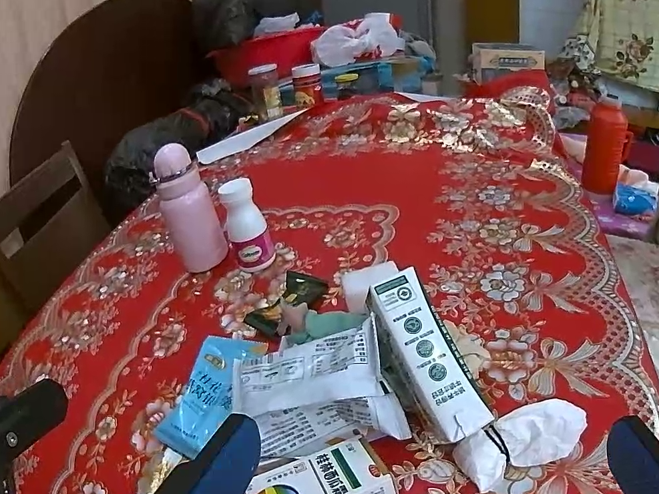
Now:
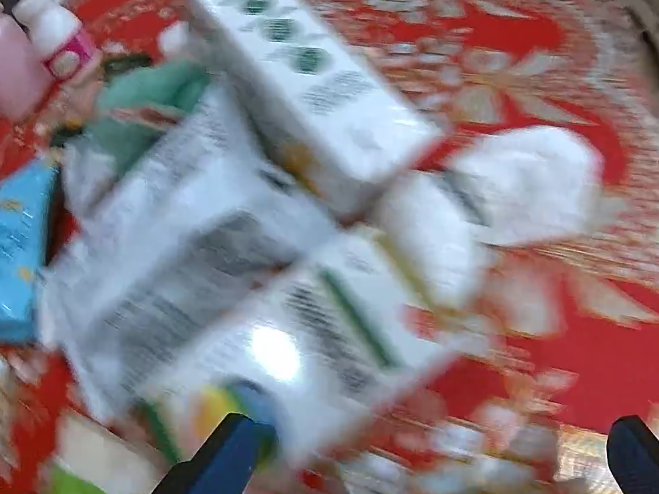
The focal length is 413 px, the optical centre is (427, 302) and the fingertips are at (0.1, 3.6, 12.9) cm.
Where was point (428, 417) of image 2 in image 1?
out of view
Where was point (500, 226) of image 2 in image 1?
[517, 455]
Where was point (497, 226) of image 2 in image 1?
[515, 455]
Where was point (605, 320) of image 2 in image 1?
out of view
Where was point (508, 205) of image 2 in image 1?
[521, 444]
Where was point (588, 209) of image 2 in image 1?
[584, 447]
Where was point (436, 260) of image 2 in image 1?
[477, 469]
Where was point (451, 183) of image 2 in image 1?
[495, 433]
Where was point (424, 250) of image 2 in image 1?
[473, 465]
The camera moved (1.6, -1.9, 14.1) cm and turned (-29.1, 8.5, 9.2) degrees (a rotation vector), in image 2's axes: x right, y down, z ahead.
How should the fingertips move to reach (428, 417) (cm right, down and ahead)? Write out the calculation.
Same point in image 1: out of view, so can't triangulate
Depth by eye ~ 13.8 cm
Right of the camera ~ 0.1 cm
Down from the camera ~ 4.0 cm
From the fingertips = (right, down, depth) - fingertips = (0.1, 4.0, 13.8) - (0.1, 3.6, 12.9) = (0.0, 0.4, 0.9) cm
Between the fingers? maybe
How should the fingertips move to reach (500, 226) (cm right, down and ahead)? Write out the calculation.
Same point in image 1: (517, 455)
Lens distortion: too large to triangulate
Depth by eye ~ 14.8 cm
Right of the camera = (x - centre x) * depth / focal length = (500 - 427) * 14.8 / 413 = 2.6 cm
Down from the camera = (y - centre y) * depth / focal length = (226 - 302) * 14.8 / 413 = -2.7 cm
From the fingertips = (right, down, depth) - fingertips = (2.6, -2.7, 14.8) - (0.1, 3.6, 12.9) = (2.5, -6.3, 1.9) cm
Between the fingers? no
